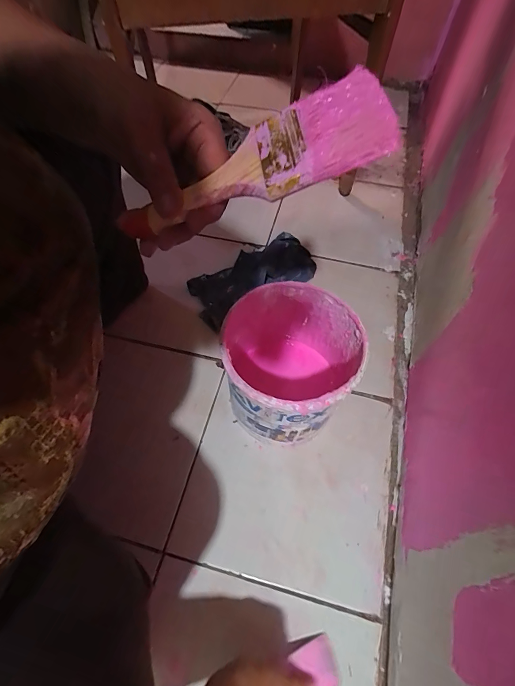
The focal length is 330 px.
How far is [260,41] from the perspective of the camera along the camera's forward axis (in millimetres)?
979

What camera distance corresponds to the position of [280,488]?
0.489 metres

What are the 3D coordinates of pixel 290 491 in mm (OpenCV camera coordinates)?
(48, 219, 486)

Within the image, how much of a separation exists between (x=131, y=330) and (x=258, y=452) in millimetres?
321

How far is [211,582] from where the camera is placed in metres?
0.429

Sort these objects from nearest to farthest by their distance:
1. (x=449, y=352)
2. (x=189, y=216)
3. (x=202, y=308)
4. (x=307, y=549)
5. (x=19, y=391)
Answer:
(x=19, y=391) → (x=189, y=216) → (x=307, y=549) → (x=449, y=352) → (x=202, y=308)

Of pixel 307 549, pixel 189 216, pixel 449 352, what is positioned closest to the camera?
pixel 189 216

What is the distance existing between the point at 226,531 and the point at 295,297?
1.122ft

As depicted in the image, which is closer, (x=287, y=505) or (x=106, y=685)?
(x=106, y=685)

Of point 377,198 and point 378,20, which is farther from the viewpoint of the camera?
point 377,198

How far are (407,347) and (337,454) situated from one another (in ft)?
0.802

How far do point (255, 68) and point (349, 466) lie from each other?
1.201 meters

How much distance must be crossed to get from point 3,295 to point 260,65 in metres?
1.204

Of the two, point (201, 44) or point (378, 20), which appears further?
point (201, 44)

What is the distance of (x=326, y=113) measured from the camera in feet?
0.606

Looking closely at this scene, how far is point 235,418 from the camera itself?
54.1 cm

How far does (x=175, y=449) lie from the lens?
0.518m

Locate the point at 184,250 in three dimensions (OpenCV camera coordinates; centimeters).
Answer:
(-16.1, -20.5, 73.2)

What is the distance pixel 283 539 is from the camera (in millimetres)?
459

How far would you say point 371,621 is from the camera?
41.2 cm

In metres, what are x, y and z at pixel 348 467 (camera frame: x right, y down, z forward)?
(0.139, 0.190, 0.504)

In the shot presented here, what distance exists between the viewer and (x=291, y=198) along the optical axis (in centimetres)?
71.3

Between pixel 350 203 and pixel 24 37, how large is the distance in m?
0.691
